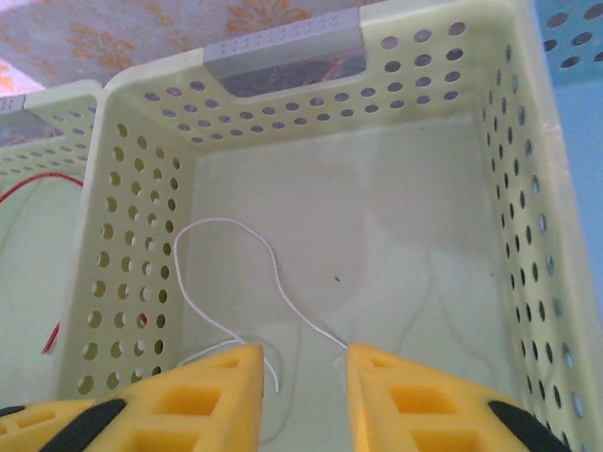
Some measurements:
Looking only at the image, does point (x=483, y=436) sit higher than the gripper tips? no
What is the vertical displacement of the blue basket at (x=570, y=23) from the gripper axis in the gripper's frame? 8.2 cm up
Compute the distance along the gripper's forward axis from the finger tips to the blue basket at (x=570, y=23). 12.4 cm
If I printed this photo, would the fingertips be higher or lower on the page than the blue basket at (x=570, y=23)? lower
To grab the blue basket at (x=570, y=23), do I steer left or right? right
